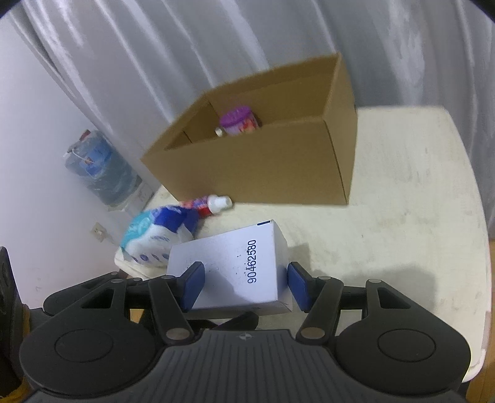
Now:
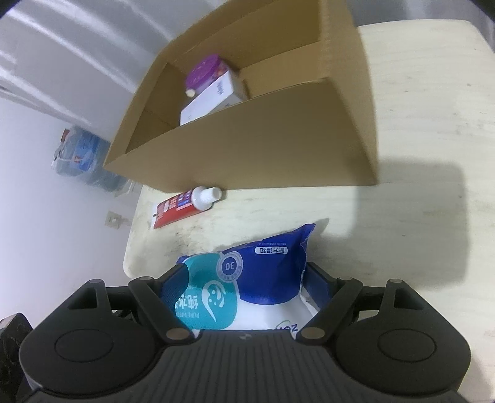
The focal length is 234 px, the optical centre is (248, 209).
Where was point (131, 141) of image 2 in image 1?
[166, 148]
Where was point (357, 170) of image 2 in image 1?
[334, 189]
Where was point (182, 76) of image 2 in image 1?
[217, 116]
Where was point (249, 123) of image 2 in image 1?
[275, 139]
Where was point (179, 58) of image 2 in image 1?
[219, 100]
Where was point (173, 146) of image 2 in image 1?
[215, 148]
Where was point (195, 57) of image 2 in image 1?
[231, 104]
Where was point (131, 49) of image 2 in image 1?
[177, 81]
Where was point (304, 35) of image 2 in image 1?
[317, 107]
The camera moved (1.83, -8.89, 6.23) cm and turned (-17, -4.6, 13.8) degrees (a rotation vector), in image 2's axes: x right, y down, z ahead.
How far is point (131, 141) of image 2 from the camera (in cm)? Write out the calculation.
Same point in image 1: (166, 148)
Lens distortion: too large to triangulate
Depth ≈ 30.9 cm
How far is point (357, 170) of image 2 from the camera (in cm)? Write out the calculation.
Same point in image 1: (334, 189)
Lens distortion: too large to triangulate
Depth ≈ 16.0 cm
